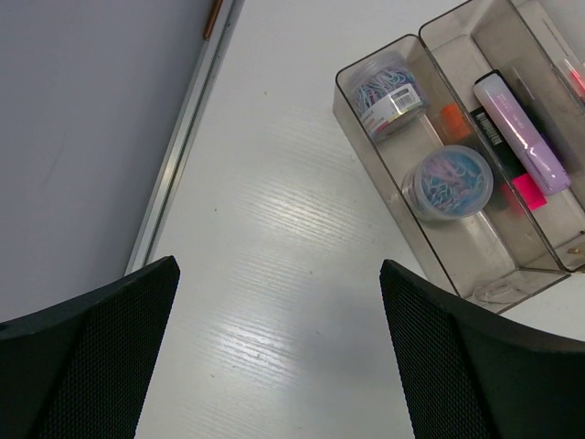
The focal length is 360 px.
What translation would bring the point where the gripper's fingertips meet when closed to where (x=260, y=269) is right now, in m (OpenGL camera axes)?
(-0.023, -0.027, -0.191)

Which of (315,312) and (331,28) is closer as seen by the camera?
(315,312)

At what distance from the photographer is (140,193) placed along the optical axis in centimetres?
36.6

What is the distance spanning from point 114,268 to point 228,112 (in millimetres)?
194

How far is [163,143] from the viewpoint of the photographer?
14.90 inches

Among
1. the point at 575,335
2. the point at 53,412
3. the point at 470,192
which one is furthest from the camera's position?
the point at 575,335

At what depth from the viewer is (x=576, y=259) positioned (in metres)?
0.314

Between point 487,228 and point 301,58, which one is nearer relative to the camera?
point 487,228

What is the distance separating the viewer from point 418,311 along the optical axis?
0.105 m

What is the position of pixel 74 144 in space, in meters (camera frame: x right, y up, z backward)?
(-0.161, 0.057, -0.263)

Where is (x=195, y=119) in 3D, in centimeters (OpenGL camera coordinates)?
(-9.8, 10.4, -36.3)

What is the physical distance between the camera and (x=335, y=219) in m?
0.341

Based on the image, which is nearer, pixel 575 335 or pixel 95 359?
pixel 95 359

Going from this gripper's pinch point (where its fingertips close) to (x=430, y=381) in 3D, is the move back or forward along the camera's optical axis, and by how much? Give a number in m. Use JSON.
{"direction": "back", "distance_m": 0.054}

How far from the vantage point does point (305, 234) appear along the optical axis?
0.341 m

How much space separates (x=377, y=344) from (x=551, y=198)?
0.212 m

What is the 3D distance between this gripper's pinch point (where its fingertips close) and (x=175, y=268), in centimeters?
4.3

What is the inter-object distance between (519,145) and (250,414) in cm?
34.3

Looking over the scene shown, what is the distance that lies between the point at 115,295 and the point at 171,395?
28.2 cm

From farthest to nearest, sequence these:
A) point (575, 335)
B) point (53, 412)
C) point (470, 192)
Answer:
point (575, 335) → point (470, 192) → point (53, 412)

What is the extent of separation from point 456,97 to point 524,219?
113 mm

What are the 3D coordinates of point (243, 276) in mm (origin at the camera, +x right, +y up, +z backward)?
(-45, -52, -341)

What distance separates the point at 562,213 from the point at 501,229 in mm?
62

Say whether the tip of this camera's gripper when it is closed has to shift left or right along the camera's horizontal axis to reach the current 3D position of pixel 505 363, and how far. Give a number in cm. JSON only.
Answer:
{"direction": "right", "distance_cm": 4.3}

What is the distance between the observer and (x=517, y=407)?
0.060 m

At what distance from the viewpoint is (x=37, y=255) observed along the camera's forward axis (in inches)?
10.15

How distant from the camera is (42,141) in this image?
0.235 m
